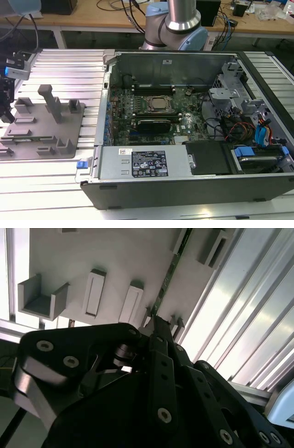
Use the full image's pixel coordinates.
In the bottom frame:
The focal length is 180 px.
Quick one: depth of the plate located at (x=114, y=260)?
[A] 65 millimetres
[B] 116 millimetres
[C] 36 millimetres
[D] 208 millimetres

D

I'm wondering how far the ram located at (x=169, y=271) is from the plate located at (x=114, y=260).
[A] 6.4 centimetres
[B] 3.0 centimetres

A

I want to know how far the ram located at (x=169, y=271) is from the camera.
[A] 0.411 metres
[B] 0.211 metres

B

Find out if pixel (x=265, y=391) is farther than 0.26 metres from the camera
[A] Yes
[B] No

A

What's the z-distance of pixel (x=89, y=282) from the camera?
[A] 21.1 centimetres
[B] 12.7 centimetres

A

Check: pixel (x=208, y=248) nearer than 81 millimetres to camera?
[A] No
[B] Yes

A

